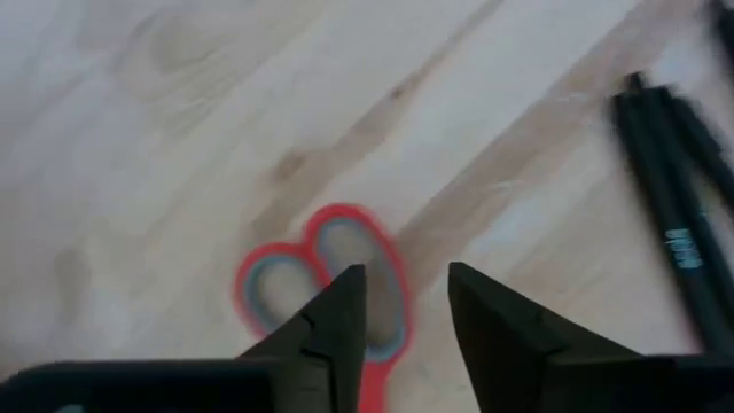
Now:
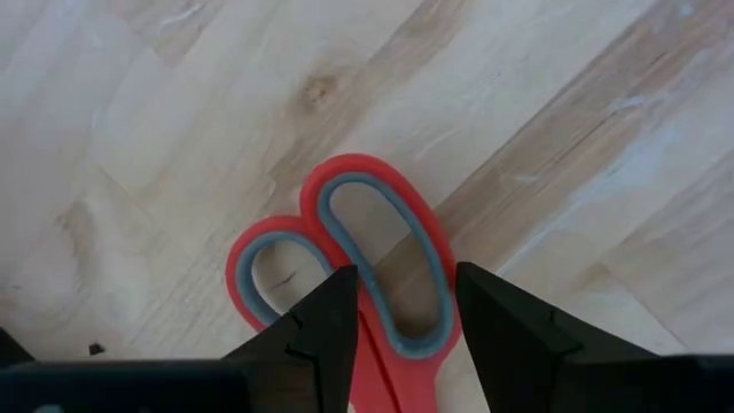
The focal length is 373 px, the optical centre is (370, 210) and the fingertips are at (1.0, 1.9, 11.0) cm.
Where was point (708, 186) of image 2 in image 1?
[551, 241]
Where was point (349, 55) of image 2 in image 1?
[316, 142]
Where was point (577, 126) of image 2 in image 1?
[469, 199]
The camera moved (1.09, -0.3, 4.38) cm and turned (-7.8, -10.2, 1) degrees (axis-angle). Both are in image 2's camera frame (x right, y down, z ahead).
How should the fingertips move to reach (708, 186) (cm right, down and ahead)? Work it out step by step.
Match in image 1: (551, 241)
Lens distortion: small
With the camera's turn undone = (551, 241) rotated by (7.8, 10.2, -1) degrees = (642, 186)
Shift in x = 642 - 708 = -66 px
Pixels from centre = 642 - 370 = 272 px
Depth = (focal length × move right - pixels from centre × move ahead) / shift = (373 × 1.09 - 272 × 4.38) / (-66) = (406.57 - 1191.36) / (-66) = -784.79 / (-66) = 11.9 cm
Right of the camera ≈ 11.0 cm
Down from the camera ≈ -0.8 cm
From the fingertips = (right, down, depth) - fingertips = (11.0, -0.8, 11.9) - (1.0, 1.9, 11.0) = (10.0, -2.7, 0.9) cm
Between the fingers? no
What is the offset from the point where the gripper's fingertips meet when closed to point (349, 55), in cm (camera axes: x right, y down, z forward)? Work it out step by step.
Match in image 1: (316, 142)
Lens distortion: small
With the camera's turn undone = (316, 142) rotated by (7.8, 10.2, -1) degrees = (381, 89)
Shift in y = 89 - 55 = 34 px
Pixels from centre = 89 - 210 = -121 px
Depth = (focal length × move down - pixels from centre × move ahead) / shift = (373 × (-0.3) - (-121) × 4.38) / 34 = (-111.9 - (-529.98)) / 34 = 418.08 / 34 = 12.3 cm
Right of the camera = (x - centre x) × depth / focal length = (349 - 370) × 12.3 / 373 = -0.7 cm
Down from the camera = (y - centre y) × depth / focal length = (55 - 210) × 12.3 / 373 = -5.1 cm
From the fingertips = (right, down, depth) - fingertips = (-0.7, -5.1, 12.3) - (1.0, 1.9, 11.0) = (-1.7, -7.0, 1.3) cm
Between the fingers? no
